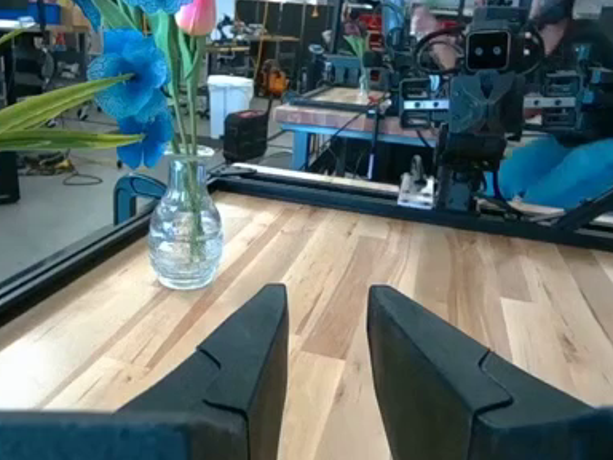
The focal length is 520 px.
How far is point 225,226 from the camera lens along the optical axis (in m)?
0.672

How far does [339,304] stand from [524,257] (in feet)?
0.926

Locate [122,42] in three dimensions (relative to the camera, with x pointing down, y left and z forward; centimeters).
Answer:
(-7.5, 7.3, 20.1)

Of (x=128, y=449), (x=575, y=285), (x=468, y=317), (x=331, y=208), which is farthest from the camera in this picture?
(x=331, y=208)

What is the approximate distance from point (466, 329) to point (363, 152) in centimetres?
140.8

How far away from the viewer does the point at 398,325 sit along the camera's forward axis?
8.6 cm

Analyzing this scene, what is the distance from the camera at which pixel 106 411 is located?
1.103ft

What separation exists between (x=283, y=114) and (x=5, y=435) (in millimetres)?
1809

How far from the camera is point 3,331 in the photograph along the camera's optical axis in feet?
1.337

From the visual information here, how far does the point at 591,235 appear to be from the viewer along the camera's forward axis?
0.704 m

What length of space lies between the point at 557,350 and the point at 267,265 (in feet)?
0.954

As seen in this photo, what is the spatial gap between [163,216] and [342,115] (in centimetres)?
134.4

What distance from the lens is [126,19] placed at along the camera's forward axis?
0.207 meters

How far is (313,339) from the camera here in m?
0.441

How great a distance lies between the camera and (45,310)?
1.448 feet

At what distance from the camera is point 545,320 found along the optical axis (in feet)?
1.666

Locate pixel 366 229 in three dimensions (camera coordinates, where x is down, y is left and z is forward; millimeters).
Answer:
(-1, -80, 702)

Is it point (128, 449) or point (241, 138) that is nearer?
point (128, 449)

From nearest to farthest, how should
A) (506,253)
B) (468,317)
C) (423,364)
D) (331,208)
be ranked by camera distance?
(423,364), (468,317), (506,253), (331,208)

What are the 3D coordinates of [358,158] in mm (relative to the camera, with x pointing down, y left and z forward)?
(-256, -184, 1870)

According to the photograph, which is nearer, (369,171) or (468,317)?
(468,317)

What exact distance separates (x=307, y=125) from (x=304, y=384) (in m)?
1.478

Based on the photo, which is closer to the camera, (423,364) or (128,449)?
(128,449)
